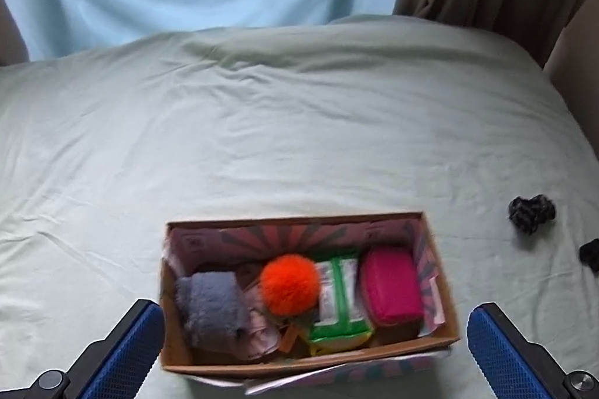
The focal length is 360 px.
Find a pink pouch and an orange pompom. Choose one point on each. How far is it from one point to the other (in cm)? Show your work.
Pink pouch: at (391, 284), depth ~ 43.1 cm
Orange pompom: at (290, 284), depth ~ 39.1 cm
Difference in the image plane ~ 12.2 cm
Depth difference = 43.1 - 39.1 = 4.0 cm
Straight-line distance = sqrt(difference in the image plane**2 + depth difference**2) = sqrt(12.2**2 + 4.0**2) = 12.8 cm
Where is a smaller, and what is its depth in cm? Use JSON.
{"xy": [595, 253], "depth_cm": 49.4}
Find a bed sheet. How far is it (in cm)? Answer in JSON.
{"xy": [259, 125], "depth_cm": 62.1}
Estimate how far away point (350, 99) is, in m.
0.669
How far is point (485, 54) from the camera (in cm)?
75.9
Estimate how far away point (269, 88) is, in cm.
66.9
